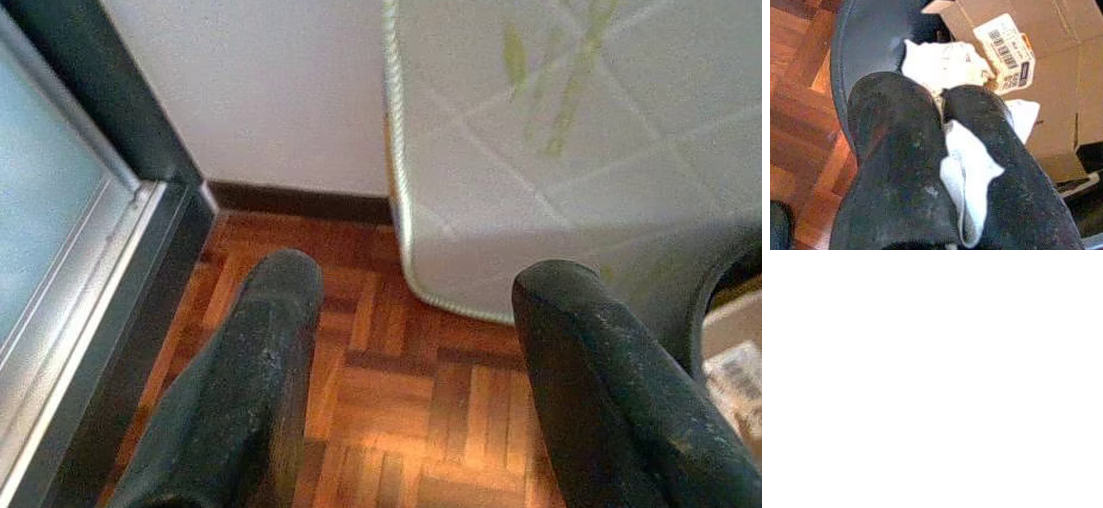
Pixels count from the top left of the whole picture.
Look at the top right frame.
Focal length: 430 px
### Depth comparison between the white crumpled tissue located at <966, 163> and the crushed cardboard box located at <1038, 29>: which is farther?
crushed cardboard box

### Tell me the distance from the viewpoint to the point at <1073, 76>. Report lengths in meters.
0.397

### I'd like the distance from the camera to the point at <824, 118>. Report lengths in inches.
26.4

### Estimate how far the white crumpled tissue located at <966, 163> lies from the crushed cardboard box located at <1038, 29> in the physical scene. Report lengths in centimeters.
38.0

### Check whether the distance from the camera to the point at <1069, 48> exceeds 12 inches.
Yes

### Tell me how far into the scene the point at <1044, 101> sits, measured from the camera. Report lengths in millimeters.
412

